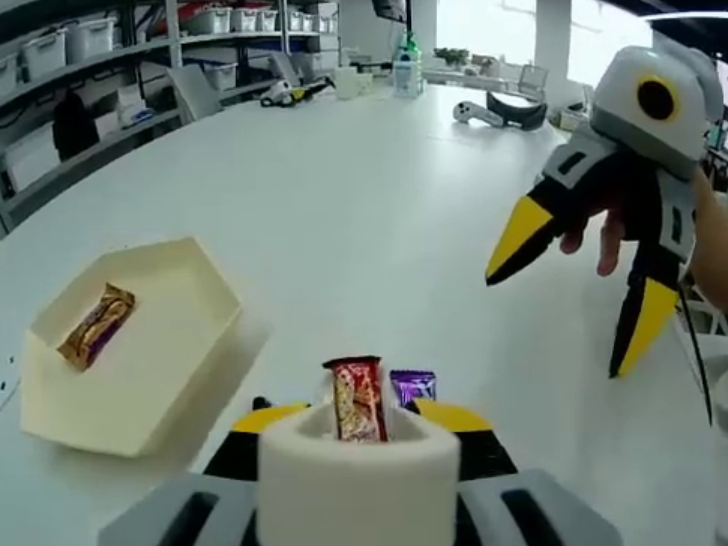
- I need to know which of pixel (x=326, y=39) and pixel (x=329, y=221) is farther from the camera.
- pixel (x=326, y=39)
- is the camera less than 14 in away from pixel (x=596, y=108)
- yes
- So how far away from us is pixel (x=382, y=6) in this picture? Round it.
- 52 in
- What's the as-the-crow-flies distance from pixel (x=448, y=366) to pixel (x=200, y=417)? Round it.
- 6 in
